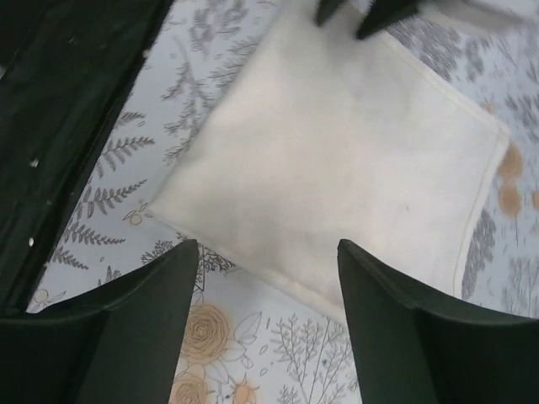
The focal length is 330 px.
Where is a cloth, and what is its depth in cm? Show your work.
Location: (335, 139)
Edges: (227, 94), (466, 250)
Apparent size = sqrt((466 - 227)^2 + (250 - 94)^2) = 285 px
Actual size: about 24.8 cm
Depth = focal length * actual size / apparent size = 330 * 24.8 / 285 = 28.7 cm
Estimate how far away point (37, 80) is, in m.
0.220
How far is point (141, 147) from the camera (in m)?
0.233
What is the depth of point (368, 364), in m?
0.098
